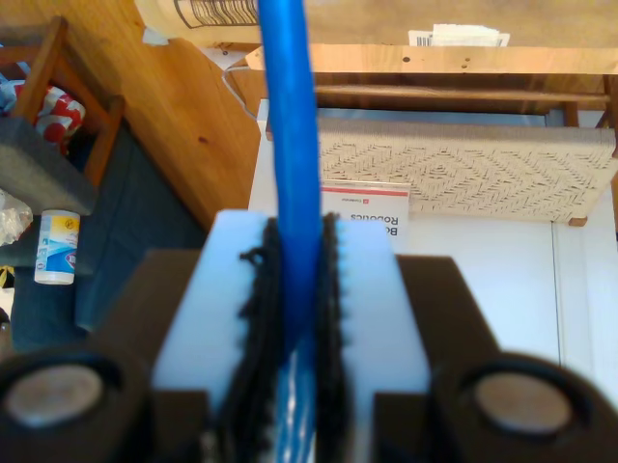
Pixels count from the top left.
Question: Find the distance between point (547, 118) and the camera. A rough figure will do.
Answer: Looking through the camera, point (547, 118) is about 180 cm away.

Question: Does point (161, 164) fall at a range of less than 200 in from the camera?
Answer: Yes.

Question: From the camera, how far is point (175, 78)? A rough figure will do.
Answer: Measured from the camera, point (175, 78) is 208 cm away.

